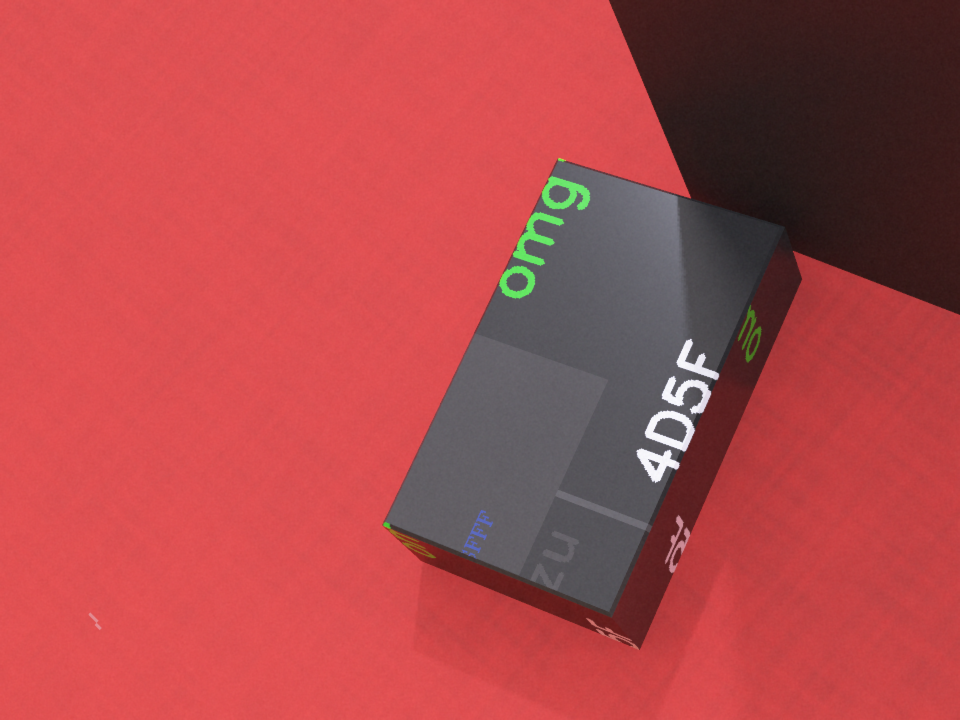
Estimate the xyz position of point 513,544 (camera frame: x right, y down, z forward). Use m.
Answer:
(0.007, 0.040, 0.428)

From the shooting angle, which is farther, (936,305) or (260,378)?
(260,378)

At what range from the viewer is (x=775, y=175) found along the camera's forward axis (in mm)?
431

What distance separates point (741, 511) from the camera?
448 millimetres

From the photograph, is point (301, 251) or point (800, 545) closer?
point (800, 545)

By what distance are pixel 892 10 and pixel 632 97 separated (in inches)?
6.39

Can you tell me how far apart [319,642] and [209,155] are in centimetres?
13.9

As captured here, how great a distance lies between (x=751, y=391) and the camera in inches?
17.95

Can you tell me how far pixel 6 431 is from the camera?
0.511m

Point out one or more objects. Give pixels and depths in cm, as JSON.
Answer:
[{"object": "box", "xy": [597, 399], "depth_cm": 43.5}]

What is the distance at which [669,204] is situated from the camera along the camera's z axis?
1.469 feet

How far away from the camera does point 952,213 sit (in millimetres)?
401

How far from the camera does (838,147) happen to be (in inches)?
15.76

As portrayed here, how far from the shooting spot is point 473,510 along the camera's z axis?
43.3 cm

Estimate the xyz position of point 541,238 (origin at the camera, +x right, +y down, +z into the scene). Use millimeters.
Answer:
(14, -28, 454)

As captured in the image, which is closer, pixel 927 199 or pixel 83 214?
pixel 927 199

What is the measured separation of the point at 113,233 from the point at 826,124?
21.2cm

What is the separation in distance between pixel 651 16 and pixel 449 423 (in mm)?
106
